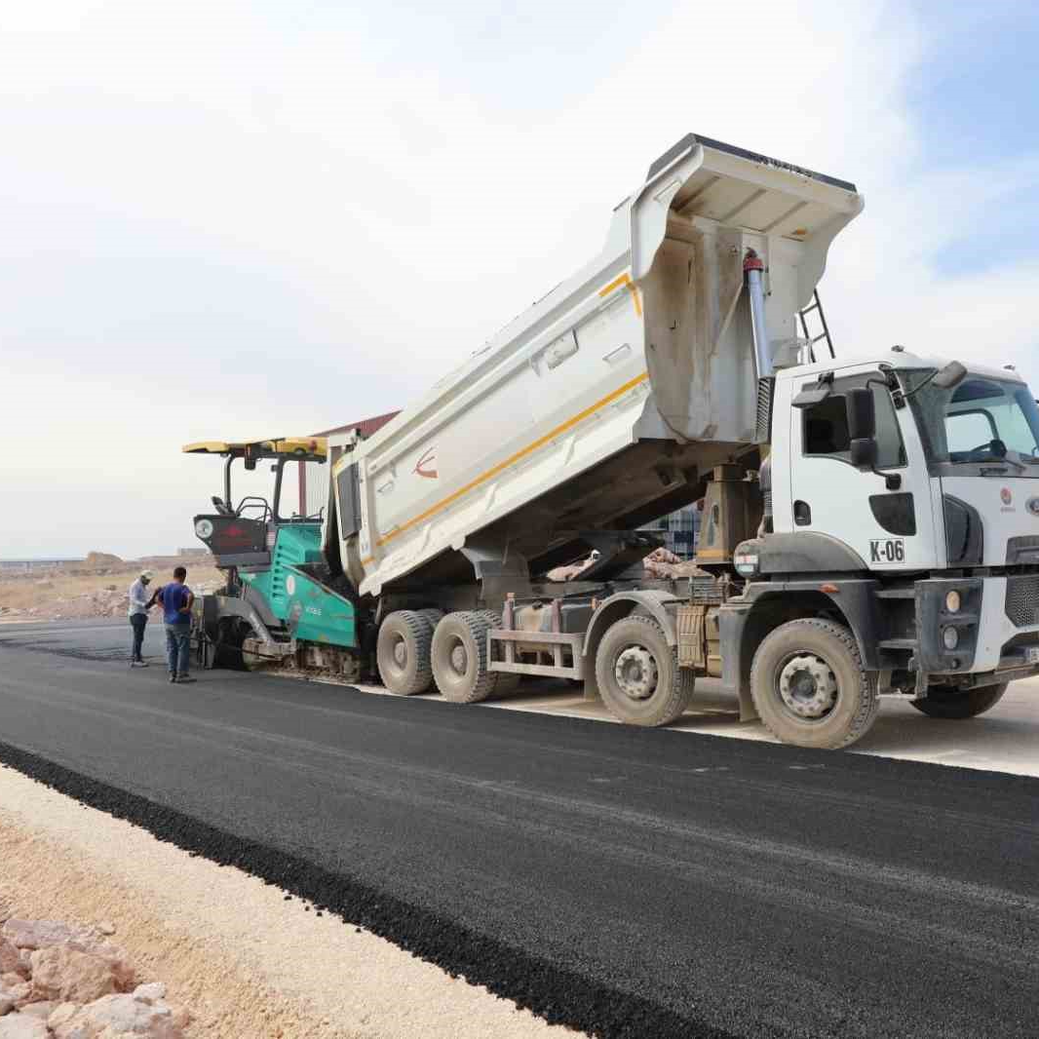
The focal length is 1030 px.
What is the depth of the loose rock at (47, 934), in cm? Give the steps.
Edge pixels: (2, 933), (82, 937)
Physical span ≈ 28.2 cm
Span in the image = √((82 − 2)² + (937 − 933)²) = 80 px
Depth = focal length × physical span ÷ span in the image = 1030 × 28.2 ÷ 80 = 363.1 cm
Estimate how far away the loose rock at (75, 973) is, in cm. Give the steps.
Edge pixels: (30, 974), (118, 974)
Physical span ≈ 27.3 cm
Span in the image = 118 − 30 = 88 px
Depth = focal length × physical span ÷ span in the image = 1030 × 27.3 ÷ 88 = 319.5 cm
